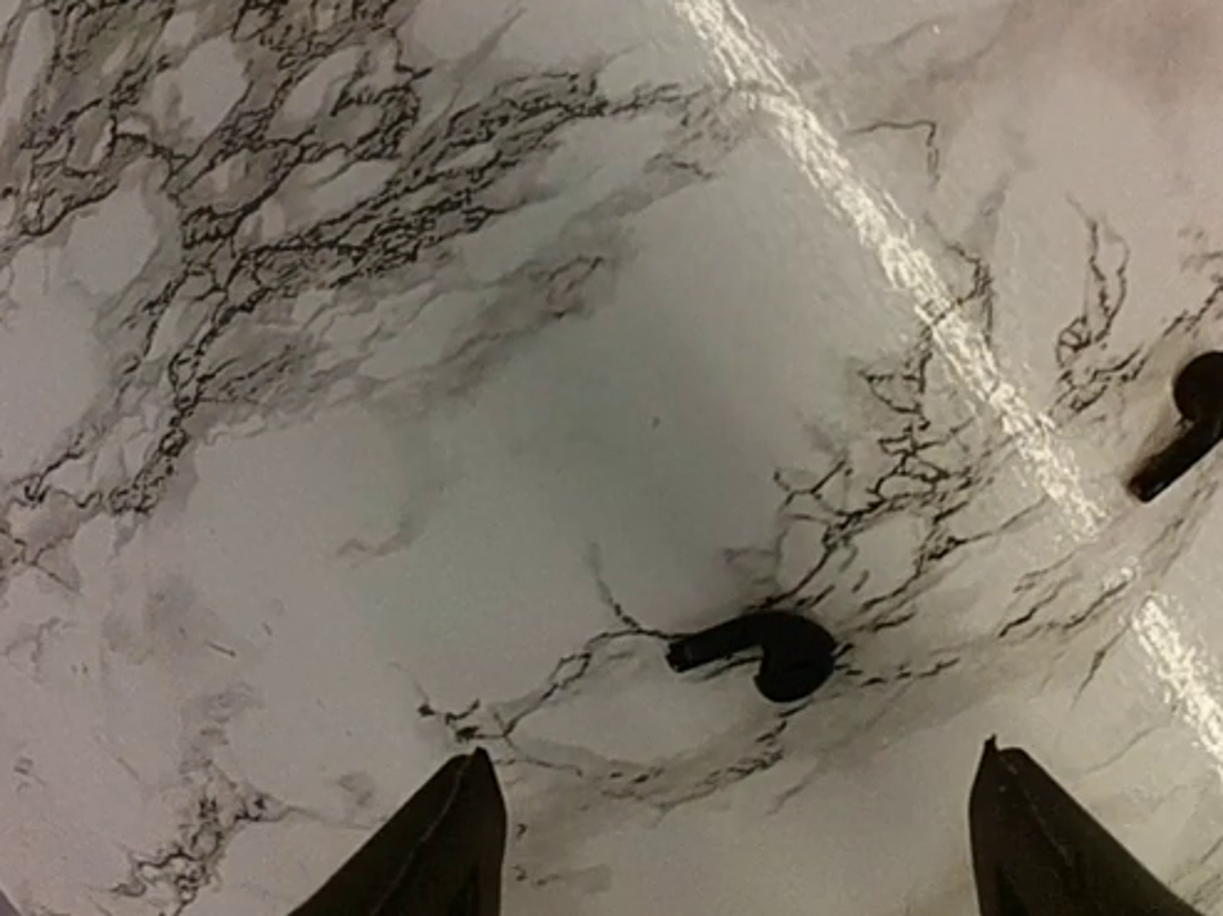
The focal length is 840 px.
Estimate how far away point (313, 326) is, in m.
0.16
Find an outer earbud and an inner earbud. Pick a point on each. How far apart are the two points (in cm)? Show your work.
Outer earbud: pixel (797, 649), depth ≈ 15.7 cm
Inner earbud: pixel (1191, 423), depth ≈ 14.6 cm
Gap across the image ≈ 8.8 cm
Depth gap = 15.7 − 14.6 = 1.1 cm
Distance = √(gap across the image² + depth gap²) = √(8.8² + 1.1²) = 8.9 cm
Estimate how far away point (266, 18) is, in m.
0.15
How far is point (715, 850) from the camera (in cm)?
16.3
